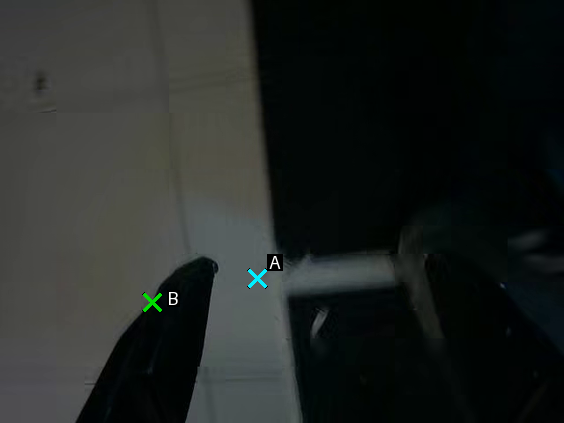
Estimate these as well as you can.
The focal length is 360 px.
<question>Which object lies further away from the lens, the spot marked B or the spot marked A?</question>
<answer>spot marked A</answer>
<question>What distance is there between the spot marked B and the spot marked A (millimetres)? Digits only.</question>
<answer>342</answer>
